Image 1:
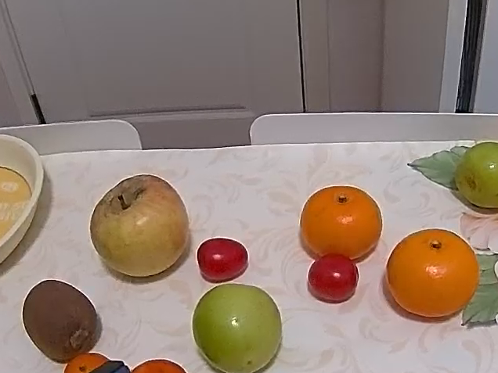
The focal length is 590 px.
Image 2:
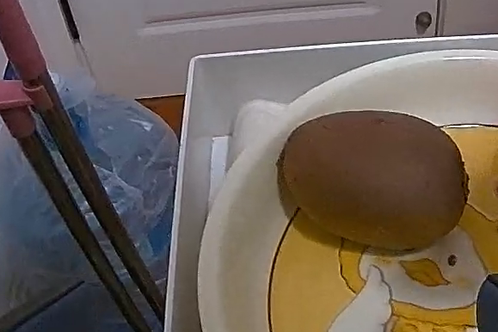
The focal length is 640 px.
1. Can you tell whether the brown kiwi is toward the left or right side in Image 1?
left
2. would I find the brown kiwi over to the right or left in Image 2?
right
